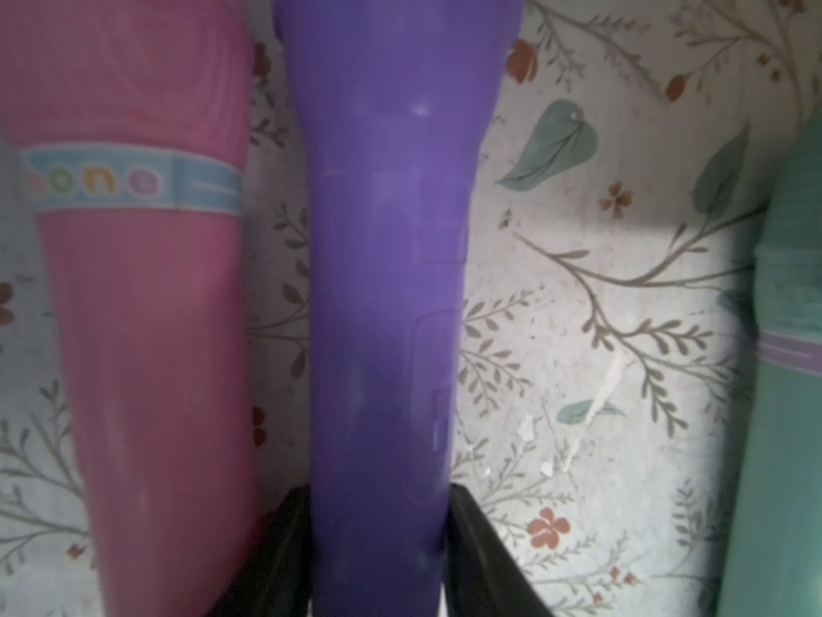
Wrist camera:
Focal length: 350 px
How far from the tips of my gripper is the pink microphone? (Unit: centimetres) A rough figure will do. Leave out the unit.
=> 10
